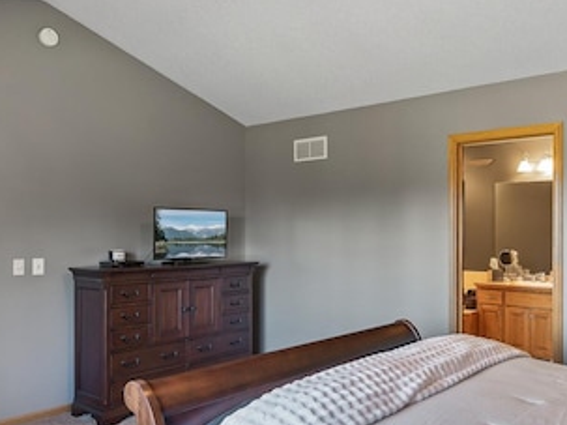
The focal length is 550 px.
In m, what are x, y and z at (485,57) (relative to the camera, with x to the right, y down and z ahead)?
(1.37, -1.05, 3.61)

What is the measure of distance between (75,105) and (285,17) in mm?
1727

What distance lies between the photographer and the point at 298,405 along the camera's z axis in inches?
64.6

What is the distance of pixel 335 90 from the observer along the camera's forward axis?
455cm

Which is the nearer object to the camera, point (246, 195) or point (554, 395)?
point (554, 395)

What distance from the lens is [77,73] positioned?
172 inches

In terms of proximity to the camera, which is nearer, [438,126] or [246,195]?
[438,126]

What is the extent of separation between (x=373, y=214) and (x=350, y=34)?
150 centimetres

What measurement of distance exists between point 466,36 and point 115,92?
2.72 metres

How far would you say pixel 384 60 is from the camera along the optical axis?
3979 millimetres

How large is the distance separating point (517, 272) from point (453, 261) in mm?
1792

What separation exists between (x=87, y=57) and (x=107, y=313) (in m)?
1.94

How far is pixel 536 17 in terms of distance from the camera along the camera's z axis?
3141mm

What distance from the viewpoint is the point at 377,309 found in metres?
4.52

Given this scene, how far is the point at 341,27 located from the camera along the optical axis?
3.72m

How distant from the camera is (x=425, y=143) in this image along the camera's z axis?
4259 mm

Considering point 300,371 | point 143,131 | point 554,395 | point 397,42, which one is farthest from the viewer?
point 143,131

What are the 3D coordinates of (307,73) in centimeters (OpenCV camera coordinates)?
(21, -109, 439)

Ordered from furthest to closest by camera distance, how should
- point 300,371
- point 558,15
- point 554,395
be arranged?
point 558,15
point 300,371
point 554,395

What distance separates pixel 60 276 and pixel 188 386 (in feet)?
8.58

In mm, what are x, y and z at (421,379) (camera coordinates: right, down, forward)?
(503, 598, 1923)

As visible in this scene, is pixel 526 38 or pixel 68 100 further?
pixel 68 100

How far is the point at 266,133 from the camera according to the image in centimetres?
540
